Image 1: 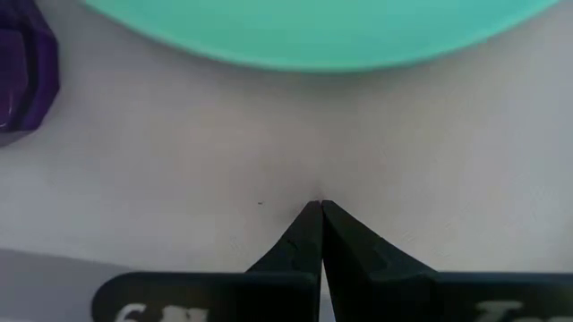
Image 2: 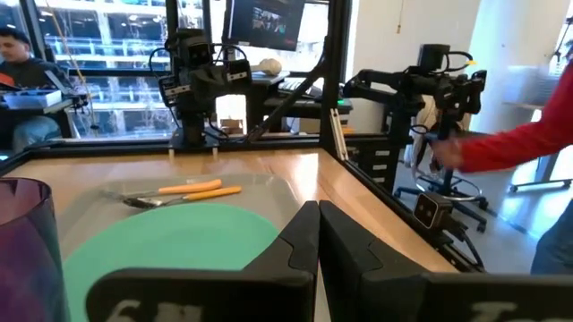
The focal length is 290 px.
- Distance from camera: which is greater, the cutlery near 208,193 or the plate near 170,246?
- The cutlery.
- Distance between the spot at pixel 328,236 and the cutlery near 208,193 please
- 47.7 centimetres.
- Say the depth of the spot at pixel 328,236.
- 8.5 centimetres.
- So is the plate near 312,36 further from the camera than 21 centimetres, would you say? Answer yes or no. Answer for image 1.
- No.
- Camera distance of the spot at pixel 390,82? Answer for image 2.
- 92.6 centimetres.
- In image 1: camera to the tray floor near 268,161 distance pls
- 11.9 centimetres.
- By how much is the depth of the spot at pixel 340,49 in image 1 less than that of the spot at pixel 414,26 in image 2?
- 308.7 centimetres.
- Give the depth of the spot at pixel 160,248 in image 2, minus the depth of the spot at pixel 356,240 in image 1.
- 30.8 centimetres.
